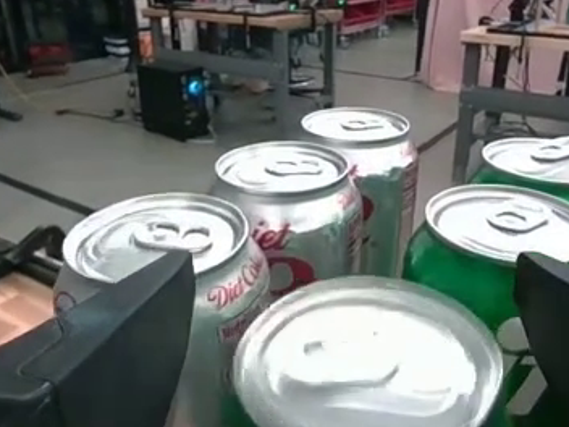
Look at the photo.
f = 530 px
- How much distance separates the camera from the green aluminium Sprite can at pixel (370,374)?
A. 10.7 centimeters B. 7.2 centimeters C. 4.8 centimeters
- A
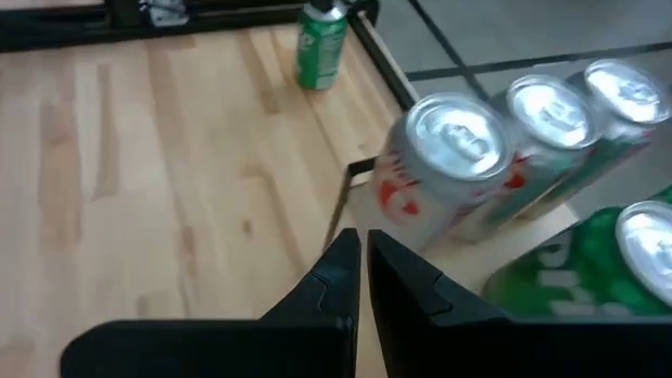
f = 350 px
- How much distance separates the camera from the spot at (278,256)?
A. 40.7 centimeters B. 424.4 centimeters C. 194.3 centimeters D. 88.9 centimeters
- A
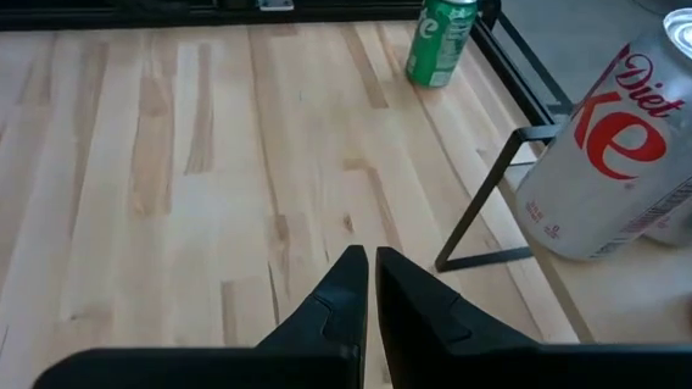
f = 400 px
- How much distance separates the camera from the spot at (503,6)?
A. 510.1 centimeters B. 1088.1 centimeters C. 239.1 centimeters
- C
